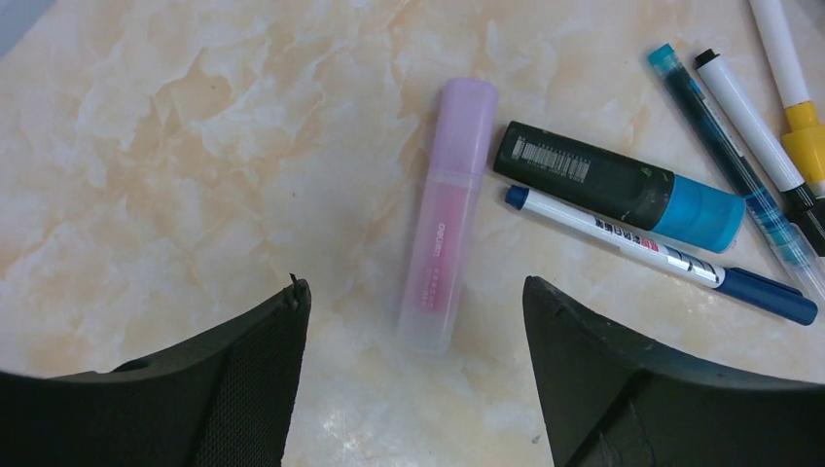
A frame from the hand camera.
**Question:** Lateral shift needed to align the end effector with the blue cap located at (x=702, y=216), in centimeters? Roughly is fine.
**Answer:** 12 cm right.

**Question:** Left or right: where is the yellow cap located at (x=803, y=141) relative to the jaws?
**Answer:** Right.

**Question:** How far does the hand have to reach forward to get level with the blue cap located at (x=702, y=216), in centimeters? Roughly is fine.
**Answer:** 4 cm.

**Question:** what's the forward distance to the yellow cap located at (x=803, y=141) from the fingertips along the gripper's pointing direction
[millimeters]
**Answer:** 66 mm.

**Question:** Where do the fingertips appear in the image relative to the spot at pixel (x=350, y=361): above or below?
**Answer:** Above.

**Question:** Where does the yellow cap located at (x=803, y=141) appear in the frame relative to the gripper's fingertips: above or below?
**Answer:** Above.

